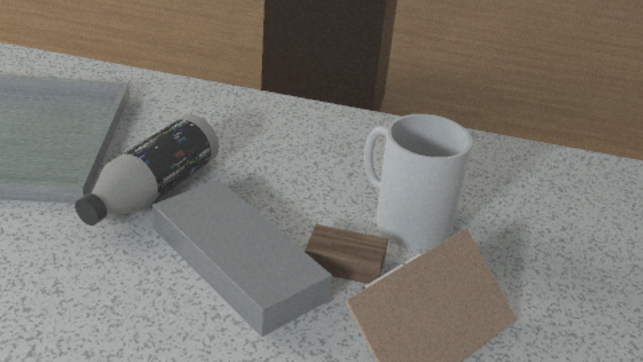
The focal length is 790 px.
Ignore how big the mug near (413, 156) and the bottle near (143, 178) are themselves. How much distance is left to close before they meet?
170 millimetres.
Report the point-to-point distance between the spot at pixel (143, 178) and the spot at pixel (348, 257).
227 millimetres.
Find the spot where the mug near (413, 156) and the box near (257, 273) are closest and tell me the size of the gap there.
111 millimetres.
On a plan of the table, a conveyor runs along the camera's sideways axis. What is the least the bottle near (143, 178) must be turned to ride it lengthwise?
59°.
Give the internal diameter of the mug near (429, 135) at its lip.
81 millimetres.
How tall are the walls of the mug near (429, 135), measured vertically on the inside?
114 millimetres.
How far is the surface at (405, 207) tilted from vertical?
1°.
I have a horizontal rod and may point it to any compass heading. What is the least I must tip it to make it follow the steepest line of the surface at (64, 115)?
0°.
